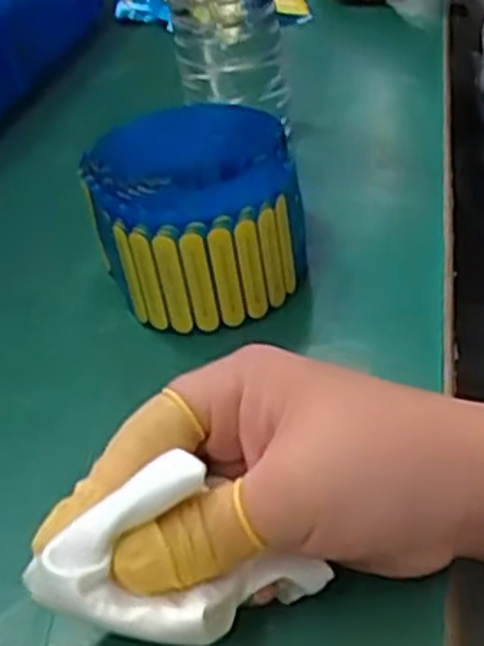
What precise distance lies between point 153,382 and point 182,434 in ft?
0.388

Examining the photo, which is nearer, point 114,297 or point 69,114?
point 114,297

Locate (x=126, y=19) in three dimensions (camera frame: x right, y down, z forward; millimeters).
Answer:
(-97, -255, 745)

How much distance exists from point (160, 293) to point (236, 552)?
16.5cm

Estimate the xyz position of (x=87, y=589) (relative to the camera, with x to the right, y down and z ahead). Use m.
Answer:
(-0.039, 0.068, 0.238)

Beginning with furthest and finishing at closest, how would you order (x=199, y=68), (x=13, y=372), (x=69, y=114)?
(x=69, y=114) → (x=199, y=68) → (x=13, y=372)

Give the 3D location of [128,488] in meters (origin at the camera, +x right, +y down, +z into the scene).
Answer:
(-0.030, 0.044, 0.247)

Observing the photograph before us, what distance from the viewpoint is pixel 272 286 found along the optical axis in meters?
0.394

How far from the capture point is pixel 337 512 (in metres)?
0.242

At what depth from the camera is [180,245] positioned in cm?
37.1

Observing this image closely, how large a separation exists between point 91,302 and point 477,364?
3.001ft

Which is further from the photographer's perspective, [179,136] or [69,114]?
[69,114]

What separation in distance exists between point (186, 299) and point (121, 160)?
8.3 centimetres

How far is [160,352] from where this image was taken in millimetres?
395

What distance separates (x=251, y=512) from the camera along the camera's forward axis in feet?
0.801

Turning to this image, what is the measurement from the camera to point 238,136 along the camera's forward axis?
16.93 inches

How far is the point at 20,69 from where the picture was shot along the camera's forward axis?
63.4cm

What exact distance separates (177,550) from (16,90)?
46.9cm

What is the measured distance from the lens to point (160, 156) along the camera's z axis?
1.389ft

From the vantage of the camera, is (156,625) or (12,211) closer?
(156,625)

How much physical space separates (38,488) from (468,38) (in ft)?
3.106

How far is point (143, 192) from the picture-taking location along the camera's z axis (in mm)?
398

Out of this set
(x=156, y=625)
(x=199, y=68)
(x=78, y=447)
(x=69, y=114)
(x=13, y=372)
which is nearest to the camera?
(x=156, y=625)
